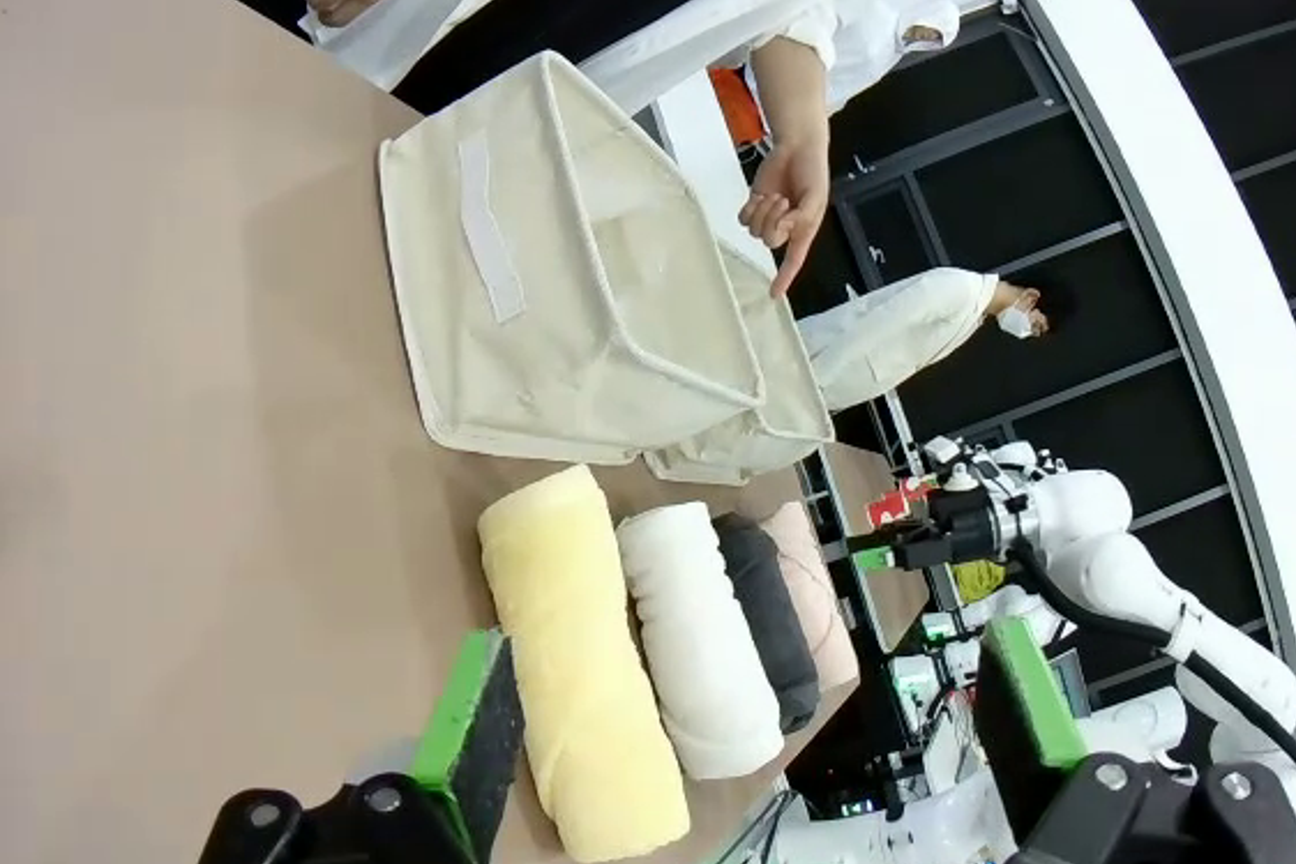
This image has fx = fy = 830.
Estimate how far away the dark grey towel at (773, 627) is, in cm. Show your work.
Real span ≈ 20.5 cm
Edges: (736, 516), (806, 724)
Apparent span = sqrt((806 - 736)^2 + (724 - 516)^2) = 219 px
Distance from the camera = focal length * real span / apparent span = 830 * 20.5 / 219 = 77.7 cm
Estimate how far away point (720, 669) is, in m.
0.58
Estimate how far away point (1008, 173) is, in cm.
455.9
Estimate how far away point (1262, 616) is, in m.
3.85
